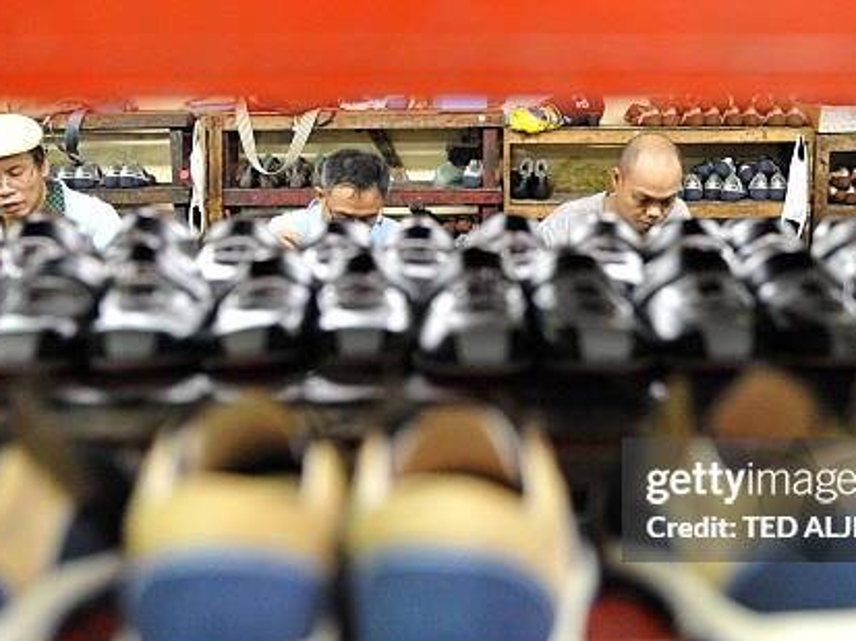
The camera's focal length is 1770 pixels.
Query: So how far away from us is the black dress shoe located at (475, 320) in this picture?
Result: 149 cm.
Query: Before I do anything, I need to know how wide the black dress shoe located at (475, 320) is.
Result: 11 cm.
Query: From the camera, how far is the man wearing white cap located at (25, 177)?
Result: 449 cm.
